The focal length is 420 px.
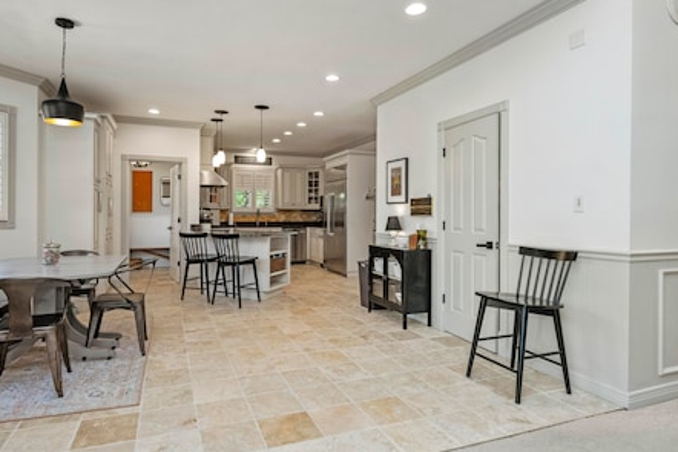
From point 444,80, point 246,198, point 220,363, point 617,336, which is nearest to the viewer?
point 617,336

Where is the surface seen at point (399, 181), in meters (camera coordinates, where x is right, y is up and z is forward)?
(0.70, 0.52, 4.95)

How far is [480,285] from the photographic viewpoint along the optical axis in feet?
12.2

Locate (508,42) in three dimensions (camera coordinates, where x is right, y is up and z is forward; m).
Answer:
(1.35, 1.48, 3.45)

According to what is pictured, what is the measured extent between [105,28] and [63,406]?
2.89 m

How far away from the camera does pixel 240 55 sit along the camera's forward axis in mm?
3987

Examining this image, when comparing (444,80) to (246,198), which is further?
(246,198)

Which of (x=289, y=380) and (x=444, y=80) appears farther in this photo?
(x=444, y=80)

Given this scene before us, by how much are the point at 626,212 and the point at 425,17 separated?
1978mm

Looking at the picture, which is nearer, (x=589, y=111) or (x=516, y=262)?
(x=589, y=111)

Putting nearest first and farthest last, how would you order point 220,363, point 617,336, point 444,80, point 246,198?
point 617,336
point 220,363
point 444,80
point 246,198

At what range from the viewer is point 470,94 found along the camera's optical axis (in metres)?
3.88

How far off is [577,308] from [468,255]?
112cm

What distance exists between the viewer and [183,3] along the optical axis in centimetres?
298

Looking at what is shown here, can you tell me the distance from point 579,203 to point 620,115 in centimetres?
59

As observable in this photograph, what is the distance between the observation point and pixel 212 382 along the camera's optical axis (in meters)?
2.83

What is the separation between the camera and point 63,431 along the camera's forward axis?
213 cm

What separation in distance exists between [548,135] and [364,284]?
277cm

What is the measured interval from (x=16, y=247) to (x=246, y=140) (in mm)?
4977

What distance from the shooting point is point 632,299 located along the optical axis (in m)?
2.62

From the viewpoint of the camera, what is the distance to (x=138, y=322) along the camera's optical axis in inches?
130

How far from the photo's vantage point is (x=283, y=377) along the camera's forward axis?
2956 mm

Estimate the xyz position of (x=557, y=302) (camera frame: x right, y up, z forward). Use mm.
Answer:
(1457, -517, 2879)
